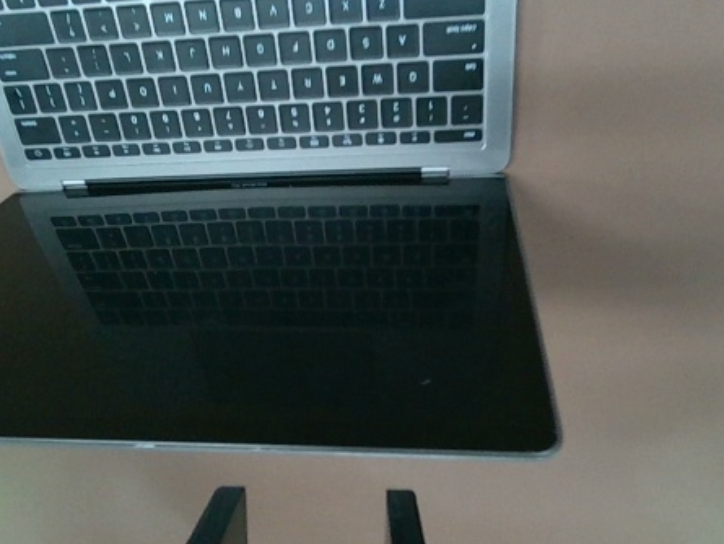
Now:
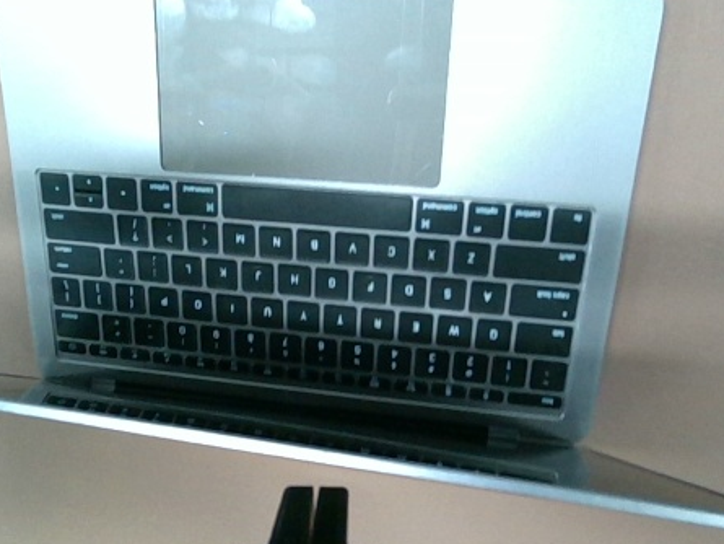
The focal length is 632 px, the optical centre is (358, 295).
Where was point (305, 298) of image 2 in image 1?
[238, 69]
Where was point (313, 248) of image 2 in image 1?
[237, 16]
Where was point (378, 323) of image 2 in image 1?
[308, 82]
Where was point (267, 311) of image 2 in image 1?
[207, 87]
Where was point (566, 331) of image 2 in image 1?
[478, 63]
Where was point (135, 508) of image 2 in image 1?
hidden
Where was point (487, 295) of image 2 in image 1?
[401, 38]
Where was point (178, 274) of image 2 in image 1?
[119, 64]
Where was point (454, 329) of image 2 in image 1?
[377, 77]
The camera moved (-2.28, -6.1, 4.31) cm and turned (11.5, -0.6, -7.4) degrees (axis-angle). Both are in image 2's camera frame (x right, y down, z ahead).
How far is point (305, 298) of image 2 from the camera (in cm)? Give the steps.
Match in image 1: (238, 69)
Lens distortion: small
With the camera's turn undone = (238, 69) rotated by (-11.5, 0.6, 7.4) degrees = (271, 192)
Parallax in y = 192 - 298 = -106 px
Pixels from centre = 192 - 295 = -103 px
Depth = (focal length × move down - pixels from centre × move ahead) / parallax = (632 × (-6.1) - (-103) × 4.31) / (-106) = (-3855.2 - (-443.93)) / (-106) = -3411.27 / (-106) = 32.2 cm
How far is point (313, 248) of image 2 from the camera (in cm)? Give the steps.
Match in image 1: (237, 16)
Lens distortion: small
With the camera's turn undone = (237, 16) rotated by (-11.5, 0.6, 7.4) degrees = (278, 145)
Parallax in y = 145 - 248 = -103 px
Pixels from centre = 145 - 295 = -150 px
Depth = (focal length × move down - pixels from centre × move ahead) / parallax = (632 × (-6.1) - (-150) × 4.31) / (-103) = (-3855.2 - (-646.5)) / (-103) = -3208.7 / (-103) = 31.2 cm
